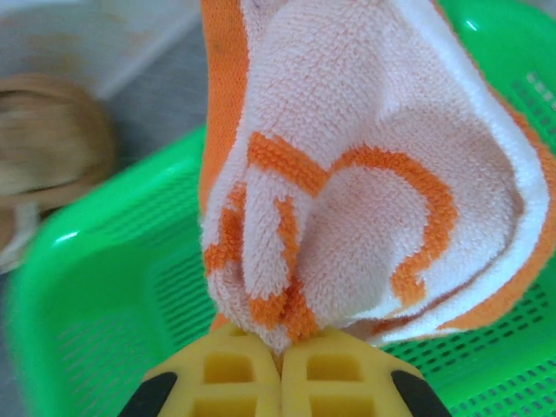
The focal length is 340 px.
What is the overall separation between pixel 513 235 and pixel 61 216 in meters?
0.248

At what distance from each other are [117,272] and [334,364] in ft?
0.807

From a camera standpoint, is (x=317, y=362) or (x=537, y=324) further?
(x=537, y=324)

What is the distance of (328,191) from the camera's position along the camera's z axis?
3.33 inches

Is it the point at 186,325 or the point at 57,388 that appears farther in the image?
the point at 186,325

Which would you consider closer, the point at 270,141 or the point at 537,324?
the point at 270,141

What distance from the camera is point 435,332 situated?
3.89 inches

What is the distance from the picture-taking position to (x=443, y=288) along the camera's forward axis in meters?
0.088

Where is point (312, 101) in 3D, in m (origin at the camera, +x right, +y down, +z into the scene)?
(0.007, -0.023, 0.074)

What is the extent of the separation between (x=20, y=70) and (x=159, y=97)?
12.5 cm

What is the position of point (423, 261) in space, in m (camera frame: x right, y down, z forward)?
(0.035, 0.014, 0.084)

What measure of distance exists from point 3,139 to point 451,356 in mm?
353

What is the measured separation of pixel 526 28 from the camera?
0.185 metres

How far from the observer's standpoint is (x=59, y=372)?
21.4 centimetres

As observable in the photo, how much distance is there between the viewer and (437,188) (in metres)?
0.085

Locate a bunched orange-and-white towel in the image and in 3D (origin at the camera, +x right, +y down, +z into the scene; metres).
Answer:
(365, 174), at (0.022, -0.008, 0.087)

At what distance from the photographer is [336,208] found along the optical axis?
0.084 meters

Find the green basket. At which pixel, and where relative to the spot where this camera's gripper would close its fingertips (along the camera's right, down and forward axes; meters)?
(104, 287), offset (-0.138, 0.028, 0.169)

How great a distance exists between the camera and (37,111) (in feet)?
0.833
